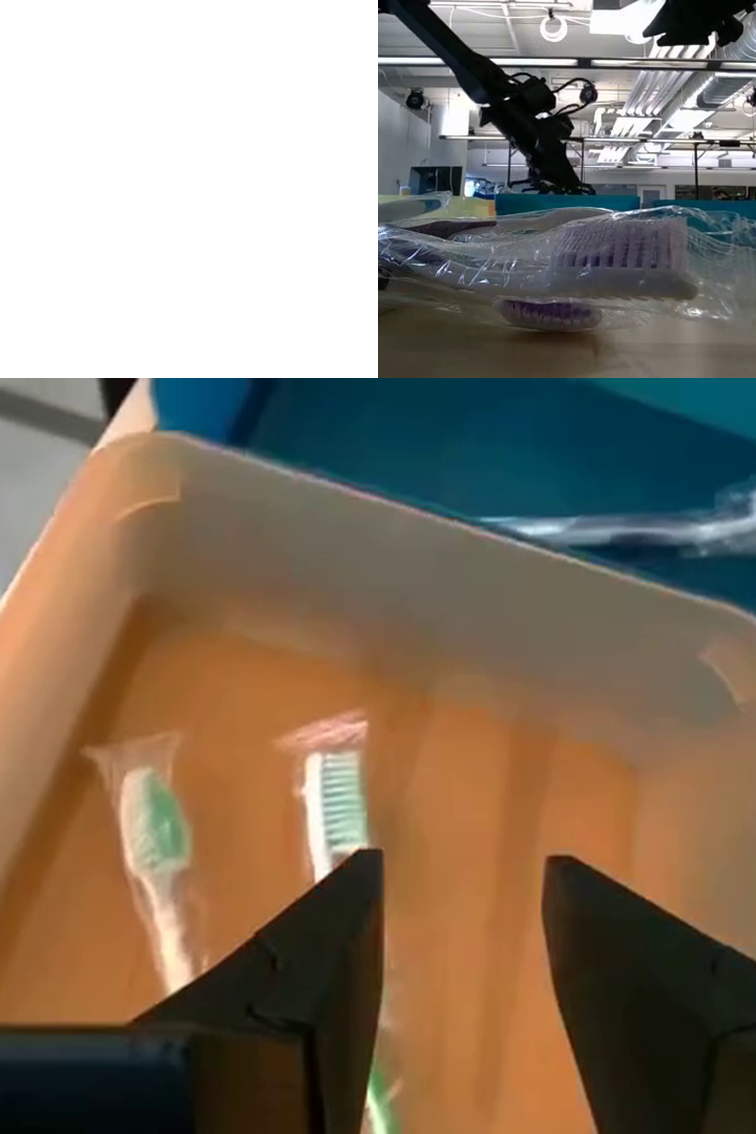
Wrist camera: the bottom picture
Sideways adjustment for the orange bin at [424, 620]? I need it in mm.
5 to the left
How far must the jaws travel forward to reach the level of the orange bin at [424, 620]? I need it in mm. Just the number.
122
